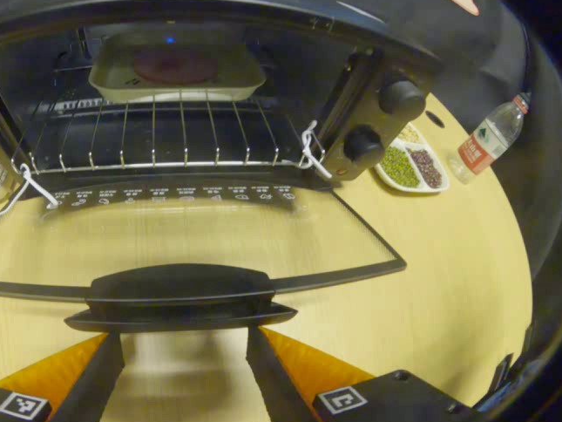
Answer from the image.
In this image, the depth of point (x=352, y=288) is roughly 25.1 cm.
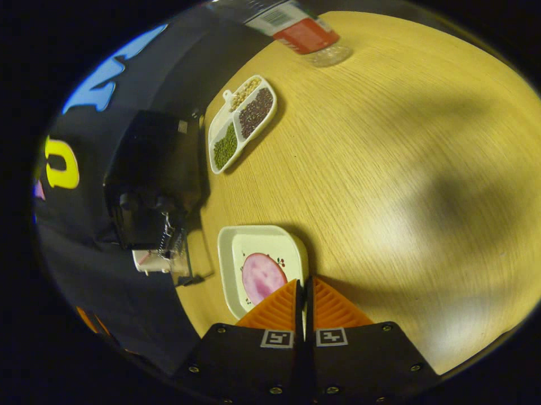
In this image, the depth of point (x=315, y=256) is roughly 14.5 cm.
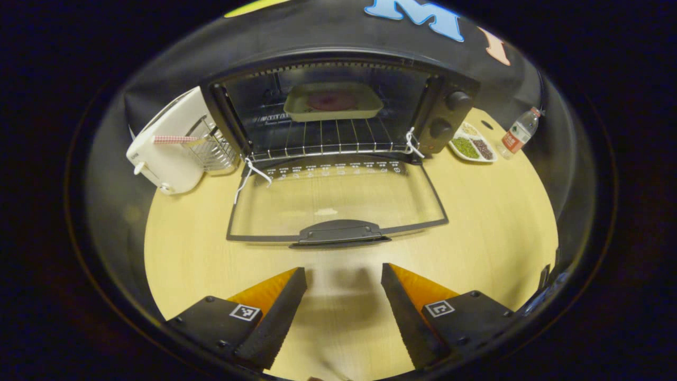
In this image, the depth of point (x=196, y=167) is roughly 24.3 cm.
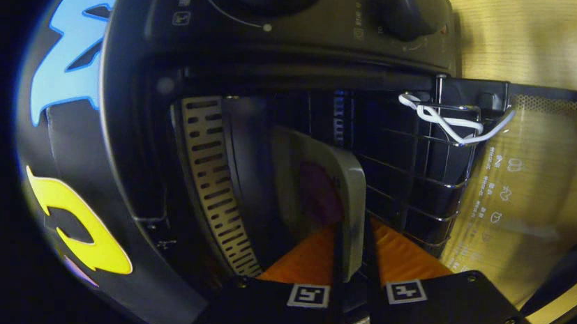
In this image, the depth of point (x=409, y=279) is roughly 6.8 cm.
